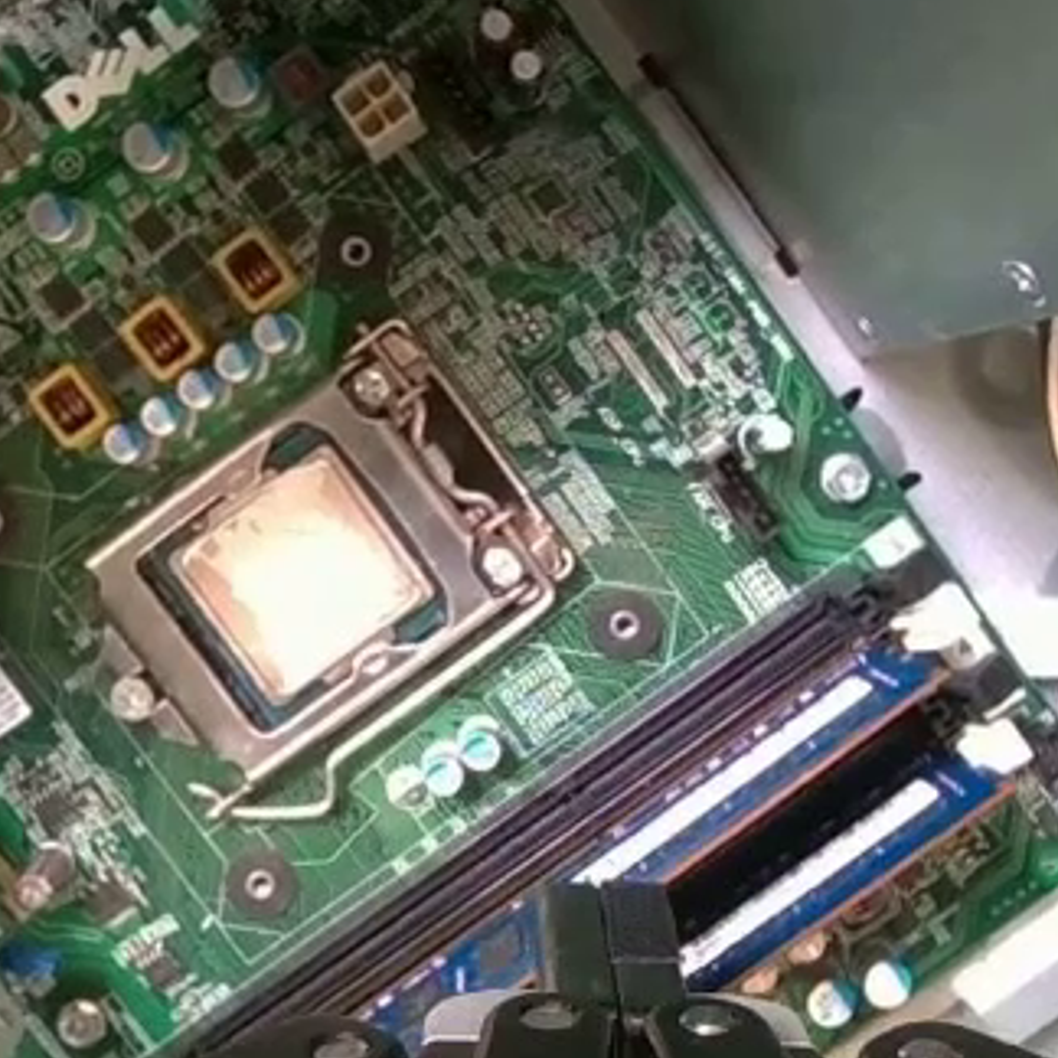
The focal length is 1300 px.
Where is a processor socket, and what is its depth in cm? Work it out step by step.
Location: (357, 546)
Edge pixels: (163, 693), (492, 446)
Size in pixels = √((492 − 163)² + (693 − 446)²) = 411 px
Physical size ≈ 6.7 cm
Distance = focal length × physical size ÷ size in pixels = 1300 × 6.7 ÷ 411 = 21.2 cm
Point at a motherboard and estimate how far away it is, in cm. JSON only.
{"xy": [226, 504], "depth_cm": 20.8}
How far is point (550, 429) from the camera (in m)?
0.21
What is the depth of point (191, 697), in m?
0.21
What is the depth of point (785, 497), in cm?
21.2
